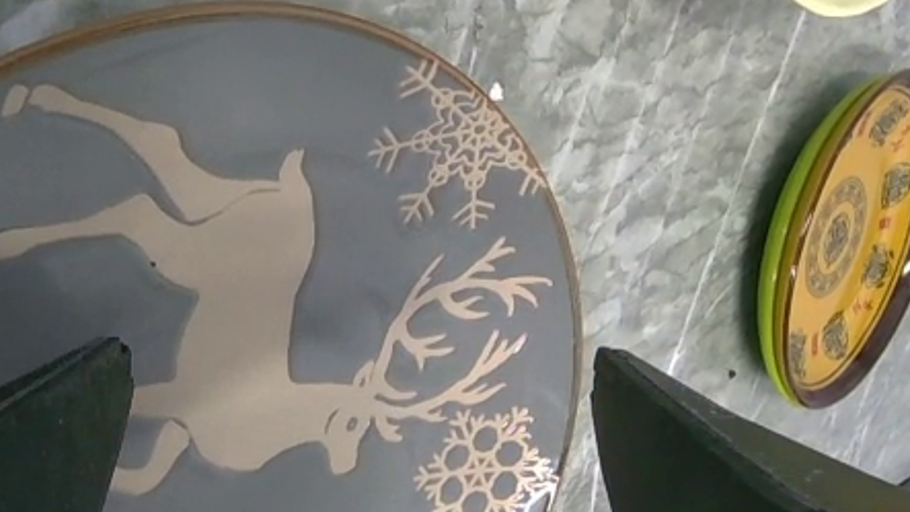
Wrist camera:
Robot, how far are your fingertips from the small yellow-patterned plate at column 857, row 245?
12.6 inches
